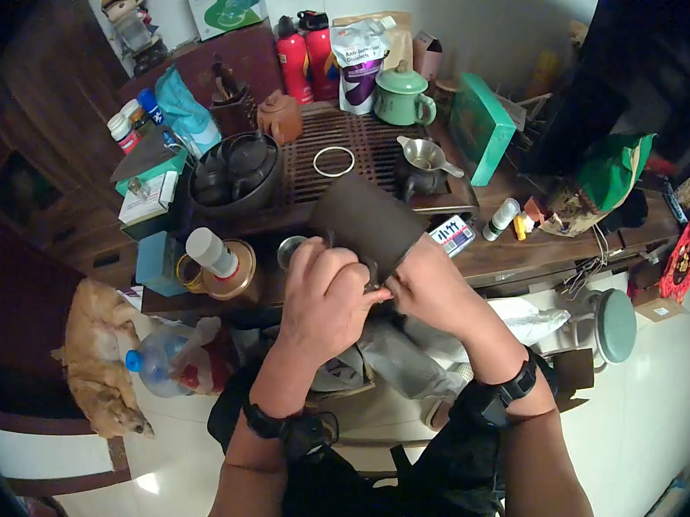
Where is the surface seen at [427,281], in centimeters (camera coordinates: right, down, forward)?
(7.0, 1.9, 22.0)

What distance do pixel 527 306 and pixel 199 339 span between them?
0.779 meters

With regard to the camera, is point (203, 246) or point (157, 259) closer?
point (203, 246)

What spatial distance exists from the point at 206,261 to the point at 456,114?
0.550 metres

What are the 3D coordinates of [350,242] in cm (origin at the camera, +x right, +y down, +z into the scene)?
(0.5, -1.4, 23.7)

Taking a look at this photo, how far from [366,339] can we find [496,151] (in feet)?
1.602

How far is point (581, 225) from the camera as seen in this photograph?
0.355 meters

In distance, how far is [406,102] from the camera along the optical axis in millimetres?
414

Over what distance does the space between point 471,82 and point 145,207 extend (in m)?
0.657

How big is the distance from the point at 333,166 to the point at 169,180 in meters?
0.307

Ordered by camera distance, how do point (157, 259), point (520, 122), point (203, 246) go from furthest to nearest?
point (520, 122) > point (157, 259) > point (203, 246)

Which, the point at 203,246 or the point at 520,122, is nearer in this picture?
the point at 203,246

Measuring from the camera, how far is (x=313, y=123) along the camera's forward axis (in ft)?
1.590

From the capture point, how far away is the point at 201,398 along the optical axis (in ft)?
1.940

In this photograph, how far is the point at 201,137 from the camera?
40.4 cm

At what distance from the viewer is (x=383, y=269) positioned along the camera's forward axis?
9.40 inches

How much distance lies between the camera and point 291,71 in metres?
0.474

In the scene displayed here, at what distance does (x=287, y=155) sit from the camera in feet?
1.484

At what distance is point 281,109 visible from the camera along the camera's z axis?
412mm

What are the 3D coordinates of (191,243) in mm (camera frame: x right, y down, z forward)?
(-201, -21, 306)

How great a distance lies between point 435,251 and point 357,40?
1.269ft

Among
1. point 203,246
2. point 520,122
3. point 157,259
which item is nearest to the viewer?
point 203,246
